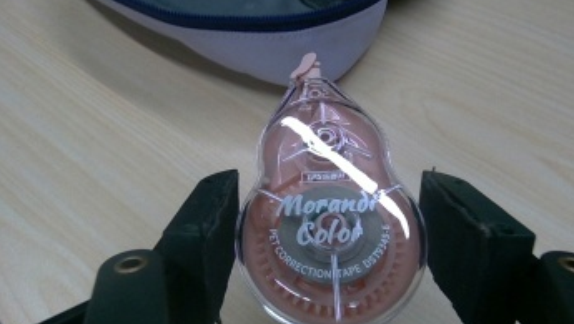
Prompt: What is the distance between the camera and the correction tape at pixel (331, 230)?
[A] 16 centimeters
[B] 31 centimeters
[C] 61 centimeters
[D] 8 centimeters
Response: [D] 8 centimeters

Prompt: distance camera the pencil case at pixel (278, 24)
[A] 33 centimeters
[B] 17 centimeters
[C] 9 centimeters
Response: [B] 17 centimeters

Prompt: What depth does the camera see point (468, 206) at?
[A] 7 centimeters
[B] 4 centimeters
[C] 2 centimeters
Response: [A] 7 centimeters

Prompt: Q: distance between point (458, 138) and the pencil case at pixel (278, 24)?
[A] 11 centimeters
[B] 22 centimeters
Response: [A] 11 centimeters

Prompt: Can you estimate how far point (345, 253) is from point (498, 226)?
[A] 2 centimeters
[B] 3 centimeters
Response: [B] 3 centimeters

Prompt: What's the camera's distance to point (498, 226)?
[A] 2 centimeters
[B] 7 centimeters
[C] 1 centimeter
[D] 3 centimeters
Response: [B] 7 centimeters

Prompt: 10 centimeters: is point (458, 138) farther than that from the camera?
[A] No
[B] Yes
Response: [B] Yes

